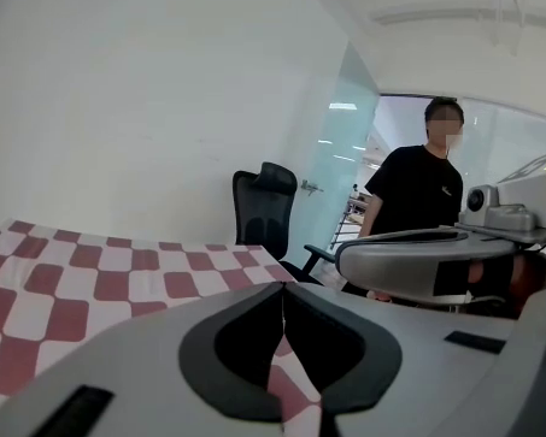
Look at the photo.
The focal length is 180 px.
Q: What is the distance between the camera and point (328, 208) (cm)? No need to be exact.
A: Its depth is about 181 cm.
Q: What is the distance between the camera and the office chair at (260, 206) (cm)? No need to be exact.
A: Its depth is about 116 cm.
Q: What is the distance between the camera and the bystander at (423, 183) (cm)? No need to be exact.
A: Its depth is about 70 cm.
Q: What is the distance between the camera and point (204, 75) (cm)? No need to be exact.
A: Its depth is about 76 cm.
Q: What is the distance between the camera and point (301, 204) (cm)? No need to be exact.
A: Its depth is about 154 cm.
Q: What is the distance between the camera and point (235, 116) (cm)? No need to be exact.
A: Its depth is about 97 cm.
